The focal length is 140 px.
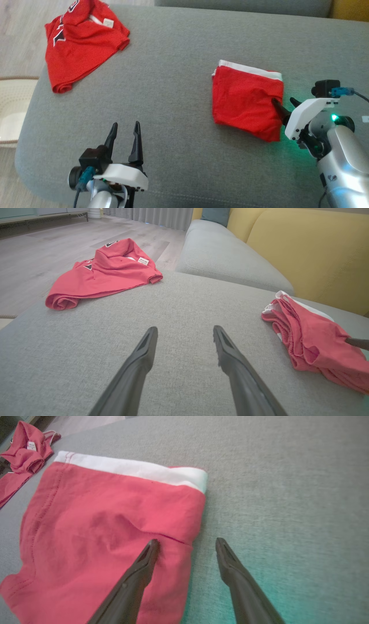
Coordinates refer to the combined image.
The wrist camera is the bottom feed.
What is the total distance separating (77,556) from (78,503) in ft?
0.15

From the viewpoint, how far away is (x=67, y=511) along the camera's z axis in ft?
0.41

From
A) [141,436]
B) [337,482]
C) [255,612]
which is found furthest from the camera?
[141,436]

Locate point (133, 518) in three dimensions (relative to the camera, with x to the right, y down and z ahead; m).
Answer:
(-0.040, -0.010, 0.109)

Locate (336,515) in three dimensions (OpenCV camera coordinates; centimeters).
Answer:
(11.7, -1.3, 10.3)

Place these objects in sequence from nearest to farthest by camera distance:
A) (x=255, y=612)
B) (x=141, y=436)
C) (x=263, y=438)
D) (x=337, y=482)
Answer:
(x=255, y=612), (x=337, y=482), (x=263, y=438), (x=141, y=436)

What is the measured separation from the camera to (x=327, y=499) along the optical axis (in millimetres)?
109

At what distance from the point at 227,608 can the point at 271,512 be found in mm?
85

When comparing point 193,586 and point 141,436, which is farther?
point 141,436

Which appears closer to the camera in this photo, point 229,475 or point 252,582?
point 252,582

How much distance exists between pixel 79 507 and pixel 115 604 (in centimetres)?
10.3

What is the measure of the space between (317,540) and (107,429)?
0.38 m

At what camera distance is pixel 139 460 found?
0.19m

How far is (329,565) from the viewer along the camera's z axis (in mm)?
94

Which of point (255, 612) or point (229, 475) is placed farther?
point (229, 475)

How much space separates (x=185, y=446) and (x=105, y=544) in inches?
5.97

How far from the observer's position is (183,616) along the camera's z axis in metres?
0.11

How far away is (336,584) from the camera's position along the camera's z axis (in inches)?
3.54

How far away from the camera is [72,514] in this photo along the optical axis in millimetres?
122

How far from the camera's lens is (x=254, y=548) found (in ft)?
0.37

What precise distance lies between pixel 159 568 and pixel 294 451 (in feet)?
0.55

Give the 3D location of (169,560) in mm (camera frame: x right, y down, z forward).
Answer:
(-11, 20, 100)

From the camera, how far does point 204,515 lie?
13.4 cm
